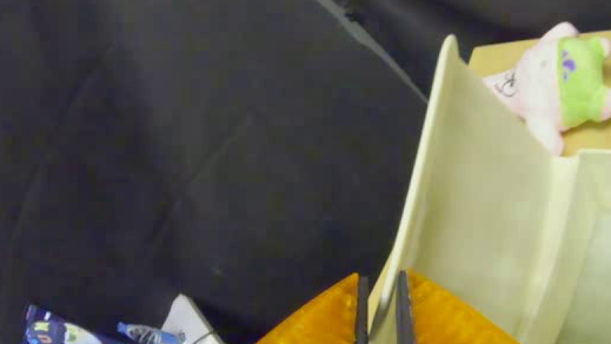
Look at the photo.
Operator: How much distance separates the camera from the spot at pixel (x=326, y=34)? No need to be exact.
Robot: I'd estimate 824 mm.
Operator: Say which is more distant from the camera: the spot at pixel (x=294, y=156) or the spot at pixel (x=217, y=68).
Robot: I'd go with the spot at pixel (x=294, y=156).
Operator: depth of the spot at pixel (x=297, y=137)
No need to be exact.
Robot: 898 mm from the camera.
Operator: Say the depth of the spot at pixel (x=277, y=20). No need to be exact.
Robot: The depth is 785 mm.
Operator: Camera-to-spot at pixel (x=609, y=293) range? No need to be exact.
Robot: I'd estimate 306 mm.
